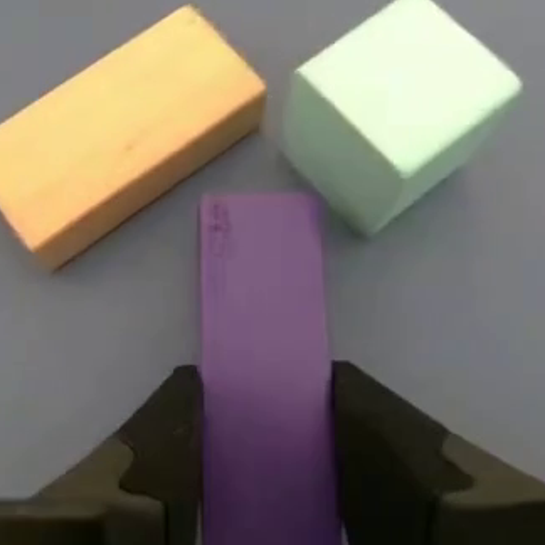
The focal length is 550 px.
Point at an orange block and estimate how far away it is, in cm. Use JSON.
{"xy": [116, 133], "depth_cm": 10.8}
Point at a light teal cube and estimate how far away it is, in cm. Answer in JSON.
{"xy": [402, 108], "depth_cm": 9.5}
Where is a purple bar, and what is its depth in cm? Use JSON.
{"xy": [264, 310], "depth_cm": 10.5}
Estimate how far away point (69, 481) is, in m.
0.063
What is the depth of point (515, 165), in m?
0.122
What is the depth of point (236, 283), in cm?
10.6
